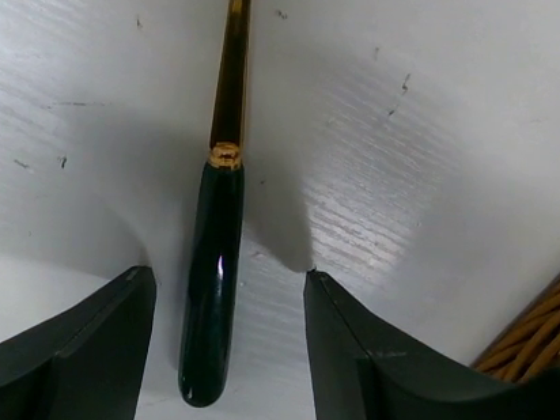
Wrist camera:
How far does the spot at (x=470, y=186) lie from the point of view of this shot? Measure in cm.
14.8
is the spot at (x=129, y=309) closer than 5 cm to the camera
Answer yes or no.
No.
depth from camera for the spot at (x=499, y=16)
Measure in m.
0.125
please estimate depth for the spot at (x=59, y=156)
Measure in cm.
12.5
